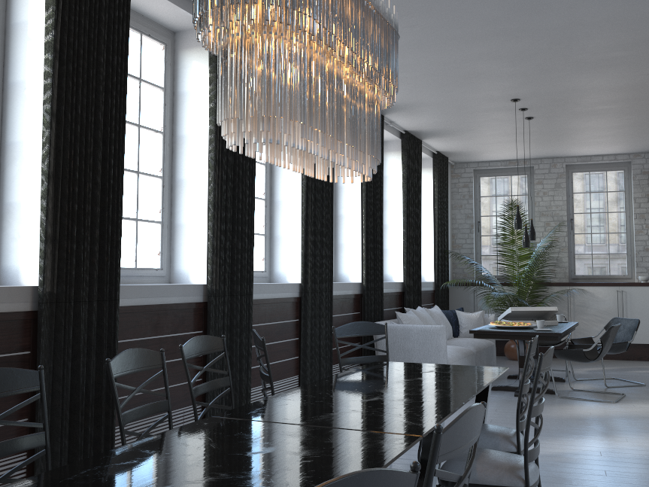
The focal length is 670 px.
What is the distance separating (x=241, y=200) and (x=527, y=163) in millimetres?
7387

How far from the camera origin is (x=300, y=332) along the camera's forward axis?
20.9ft

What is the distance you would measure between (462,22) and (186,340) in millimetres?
3275

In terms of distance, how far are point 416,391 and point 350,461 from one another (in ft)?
4.27

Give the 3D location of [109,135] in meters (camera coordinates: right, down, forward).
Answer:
(-1.29, -0.65, 4.02)

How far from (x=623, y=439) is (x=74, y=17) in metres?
4.89

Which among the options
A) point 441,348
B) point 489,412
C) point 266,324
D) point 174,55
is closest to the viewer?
point 174,55

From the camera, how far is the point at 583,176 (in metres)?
11.2

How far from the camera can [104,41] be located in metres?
3.99

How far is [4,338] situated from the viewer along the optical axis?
11.2 ft

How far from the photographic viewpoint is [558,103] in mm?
7746

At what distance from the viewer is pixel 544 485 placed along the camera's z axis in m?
4.06

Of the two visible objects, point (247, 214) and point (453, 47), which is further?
point (453, 47)

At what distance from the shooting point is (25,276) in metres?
3.68

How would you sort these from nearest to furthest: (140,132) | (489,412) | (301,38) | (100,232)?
1. (301,38)
2. (100,232)
3. (140,132)
4. (489,412)

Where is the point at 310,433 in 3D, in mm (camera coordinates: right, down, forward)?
(-51, 679, 2410)

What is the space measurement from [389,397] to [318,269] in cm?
351

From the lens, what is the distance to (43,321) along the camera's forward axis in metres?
3.57

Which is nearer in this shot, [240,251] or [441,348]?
[240,251]

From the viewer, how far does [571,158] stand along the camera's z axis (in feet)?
36.4

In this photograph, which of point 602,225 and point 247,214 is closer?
point 247,214

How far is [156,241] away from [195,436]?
9.51ft

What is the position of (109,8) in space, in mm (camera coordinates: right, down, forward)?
(-1304, -1423, 4035)
